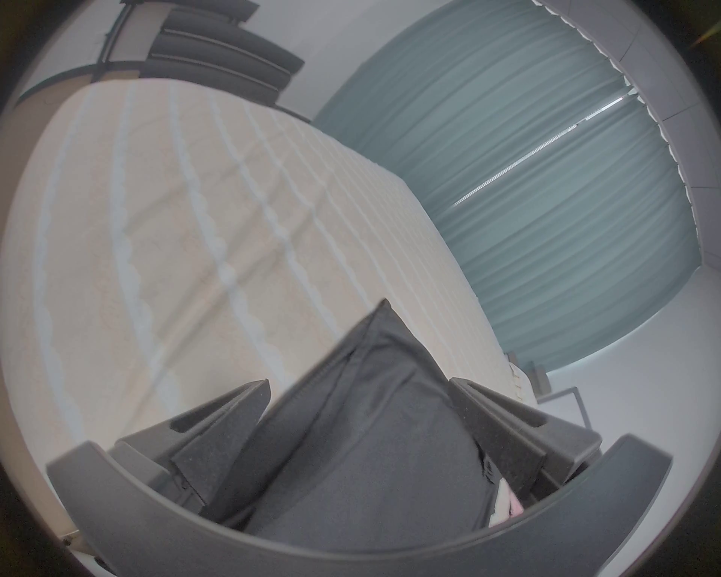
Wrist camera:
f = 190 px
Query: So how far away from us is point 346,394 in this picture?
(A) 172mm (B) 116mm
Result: (A)
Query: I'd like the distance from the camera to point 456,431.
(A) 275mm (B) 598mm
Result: (A)
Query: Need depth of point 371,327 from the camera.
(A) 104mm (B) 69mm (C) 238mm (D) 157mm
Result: (C)
